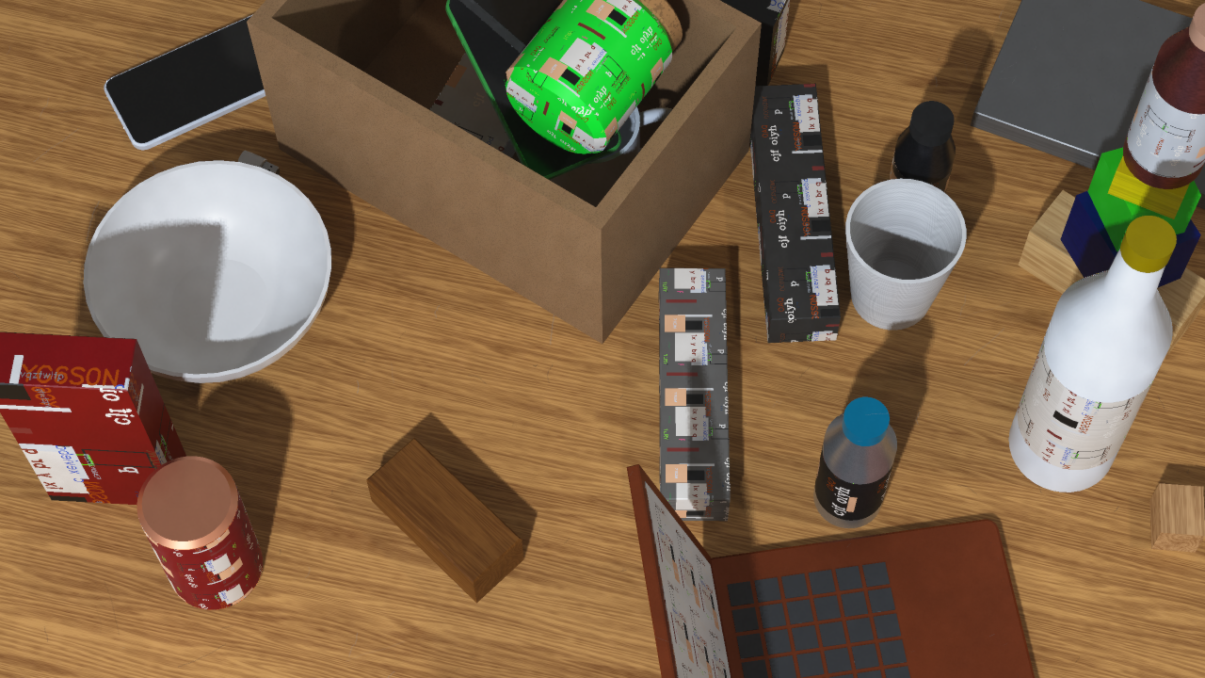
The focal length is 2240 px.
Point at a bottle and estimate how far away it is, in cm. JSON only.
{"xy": [855, 464], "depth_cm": 148.6}
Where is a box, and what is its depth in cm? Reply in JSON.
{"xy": [85, 414], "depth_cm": 145.0}
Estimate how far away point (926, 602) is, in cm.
153.7
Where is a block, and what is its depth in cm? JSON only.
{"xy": [1177, 517], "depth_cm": 154.3}
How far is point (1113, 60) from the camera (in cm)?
172.5
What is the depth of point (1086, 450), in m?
1.520
